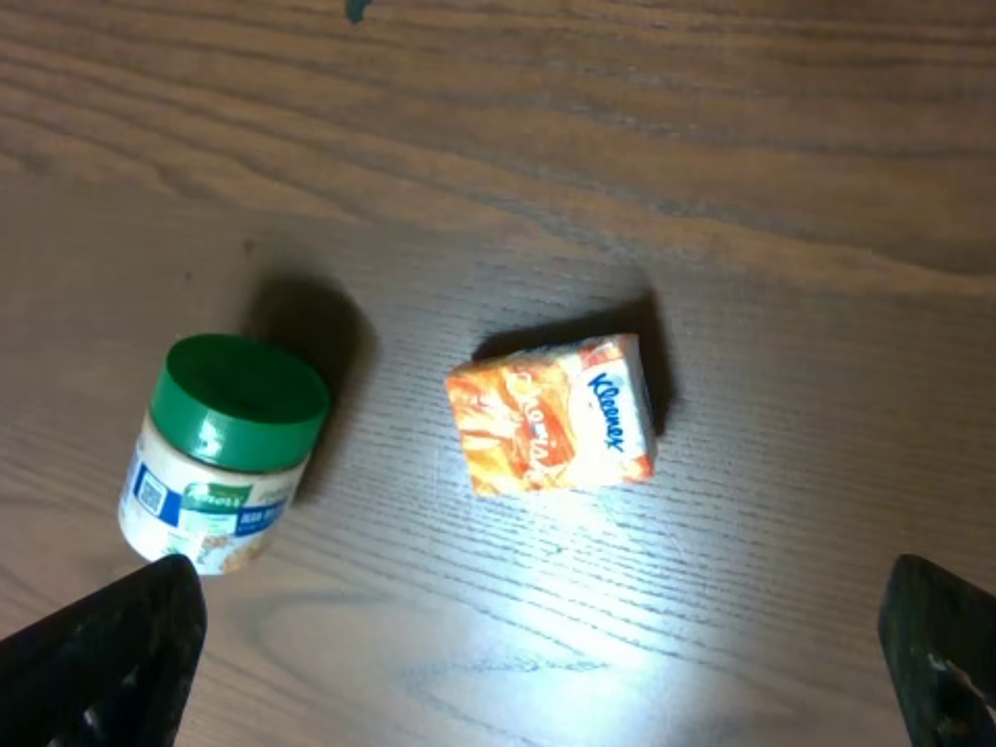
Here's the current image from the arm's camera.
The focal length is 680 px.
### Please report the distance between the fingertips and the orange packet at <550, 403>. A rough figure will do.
The orange packet at <550, 403> is 15cm away.

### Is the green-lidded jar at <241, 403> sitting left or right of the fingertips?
Left, that's it.

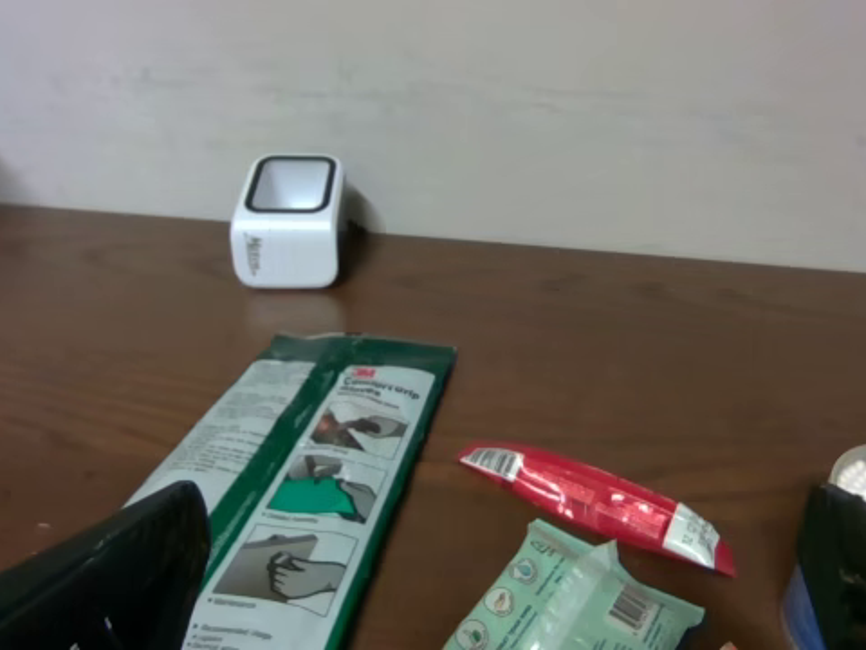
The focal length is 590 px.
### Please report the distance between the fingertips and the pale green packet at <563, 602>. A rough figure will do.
The pale green packet at <563, 602> is 16cm away.

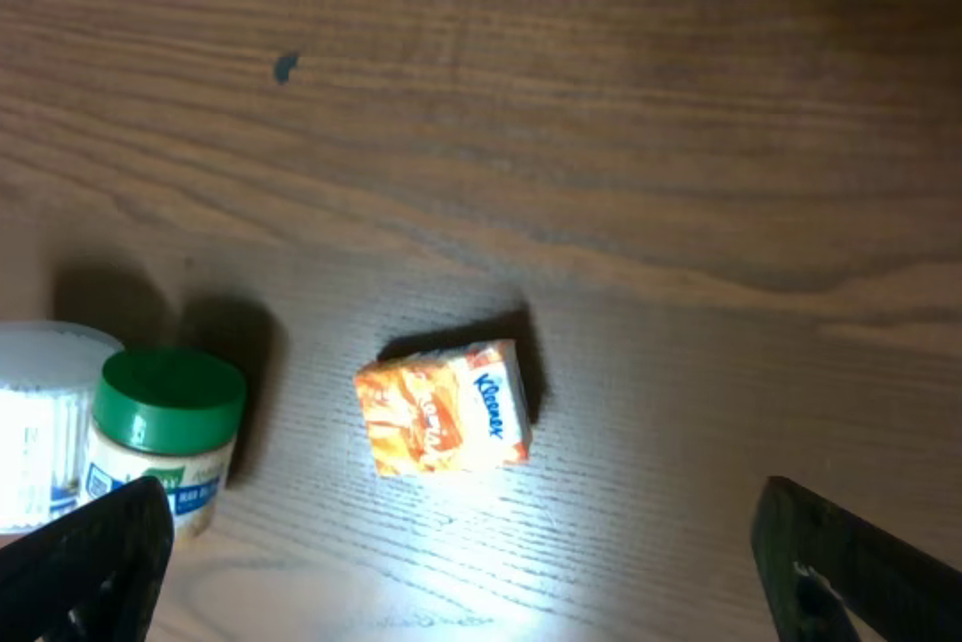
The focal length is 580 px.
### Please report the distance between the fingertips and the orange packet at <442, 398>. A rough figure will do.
The orange packet at <442, 398> is 16cm away.

